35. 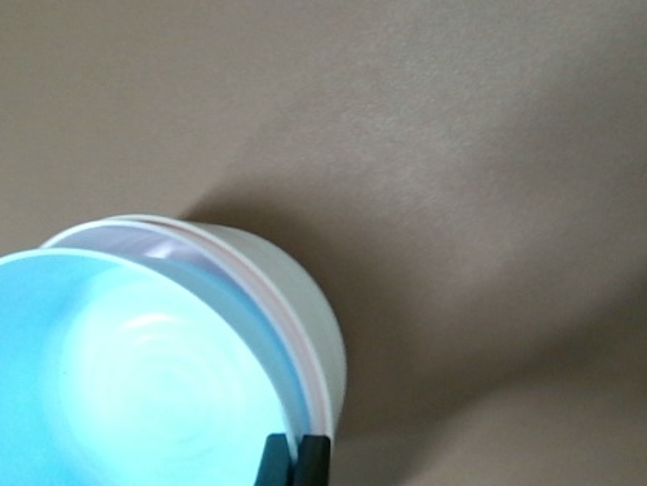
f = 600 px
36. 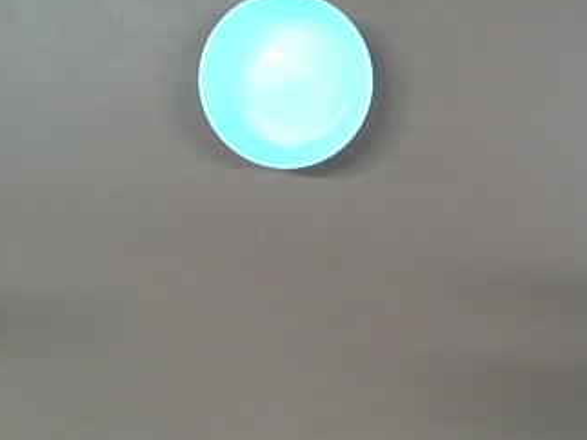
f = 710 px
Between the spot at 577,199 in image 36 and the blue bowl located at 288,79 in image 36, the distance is 236 mm.
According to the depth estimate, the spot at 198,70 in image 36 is 502 mm from the camera.
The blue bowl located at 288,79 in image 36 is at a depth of 519 mm.
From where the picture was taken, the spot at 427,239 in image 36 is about 535 mm away.
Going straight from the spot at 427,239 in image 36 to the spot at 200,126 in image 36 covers 193 mm.
